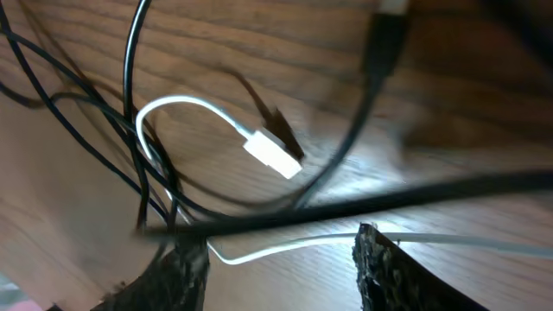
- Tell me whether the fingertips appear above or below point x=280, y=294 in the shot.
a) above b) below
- a
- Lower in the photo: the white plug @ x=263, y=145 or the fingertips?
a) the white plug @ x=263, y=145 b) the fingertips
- b
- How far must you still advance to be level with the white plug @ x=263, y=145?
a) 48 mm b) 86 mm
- a
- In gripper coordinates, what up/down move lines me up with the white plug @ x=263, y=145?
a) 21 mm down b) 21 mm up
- b
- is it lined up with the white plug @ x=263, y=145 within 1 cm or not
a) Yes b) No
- b
